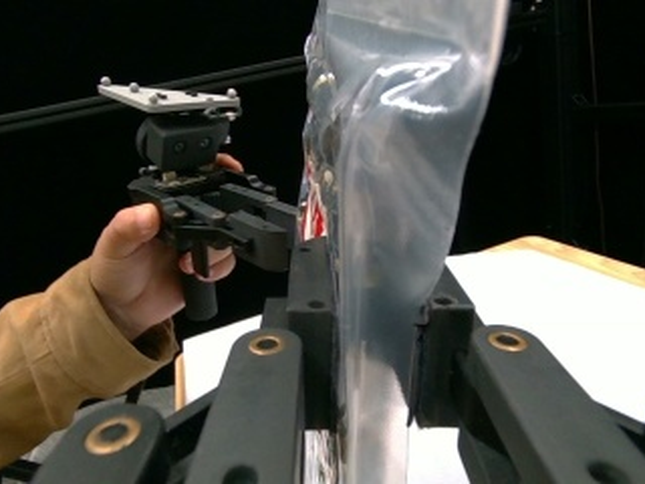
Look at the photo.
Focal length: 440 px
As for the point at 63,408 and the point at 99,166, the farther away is the point at 99,166.
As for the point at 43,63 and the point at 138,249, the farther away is the point at 43,63.
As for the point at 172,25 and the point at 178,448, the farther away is the point at 172,25.
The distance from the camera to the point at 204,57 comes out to 118 cm.
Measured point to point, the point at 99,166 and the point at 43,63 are 28 cm apart.
